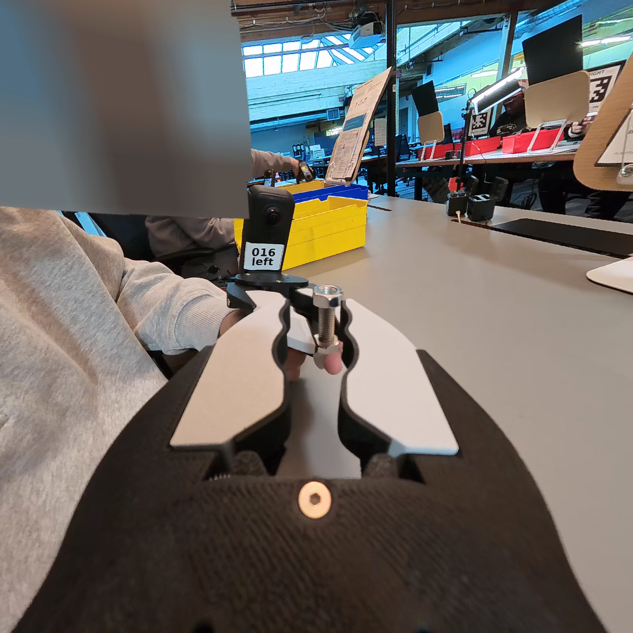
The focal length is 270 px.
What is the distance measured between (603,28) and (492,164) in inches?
259.74

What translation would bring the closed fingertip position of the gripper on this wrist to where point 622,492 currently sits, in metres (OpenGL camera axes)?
(0.193, -0.118, -0.022)

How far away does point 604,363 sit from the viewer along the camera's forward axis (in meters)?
0.253

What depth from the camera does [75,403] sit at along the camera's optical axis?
190mm

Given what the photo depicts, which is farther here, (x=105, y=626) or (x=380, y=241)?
(x=380, y=241)

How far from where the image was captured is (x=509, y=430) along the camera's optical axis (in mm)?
212

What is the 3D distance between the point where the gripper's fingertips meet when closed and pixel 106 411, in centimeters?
20.3

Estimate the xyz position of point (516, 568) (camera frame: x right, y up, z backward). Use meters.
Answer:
(0.032, -0.041, -0.043)

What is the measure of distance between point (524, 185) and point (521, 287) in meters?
2.348

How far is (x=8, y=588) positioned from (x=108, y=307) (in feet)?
0.582

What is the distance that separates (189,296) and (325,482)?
0.310 m

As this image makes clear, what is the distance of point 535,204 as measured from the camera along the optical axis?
78.86 inches

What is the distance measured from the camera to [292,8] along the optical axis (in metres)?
4.950

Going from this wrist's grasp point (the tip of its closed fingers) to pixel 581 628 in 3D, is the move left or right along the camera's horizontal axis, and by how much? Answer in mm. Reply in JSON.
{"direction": "right", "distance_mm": 41}

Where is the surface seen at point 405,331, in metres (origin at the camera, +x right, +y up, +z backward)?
(0.115, -0.020, -0.342)

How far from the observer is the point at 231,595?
1.55 inches

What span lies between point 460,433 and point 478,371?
239mm

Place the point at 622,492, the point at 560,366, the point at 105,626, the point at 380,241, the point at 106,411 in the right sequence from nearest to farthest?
1. the point at 105,626
2. the point at 622,492
3. the point at 106,411
4. the point at 560,366
5. the point at 380,241

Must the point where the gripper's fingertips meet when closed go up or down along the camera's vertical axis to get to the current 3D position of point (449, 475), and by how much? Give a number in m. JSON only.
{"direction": "down", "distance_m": 0.042}

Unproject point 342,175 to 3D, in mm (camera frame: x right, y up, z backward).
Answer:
(124, 685, -1293)

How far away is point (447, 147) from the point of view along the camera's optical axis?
267.3cm

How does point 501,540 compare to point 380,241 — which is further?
point 380,241

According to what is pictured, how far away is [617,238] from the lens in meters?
0.477

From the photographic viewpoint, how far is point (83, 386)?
0.198 meters

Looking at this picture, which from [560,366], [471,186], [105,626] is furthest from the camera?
[471,186]

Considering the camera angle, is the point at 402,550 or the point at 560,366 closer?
the point at 402,550

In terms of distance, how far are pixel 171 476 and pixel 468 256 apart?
58.2 centimetres
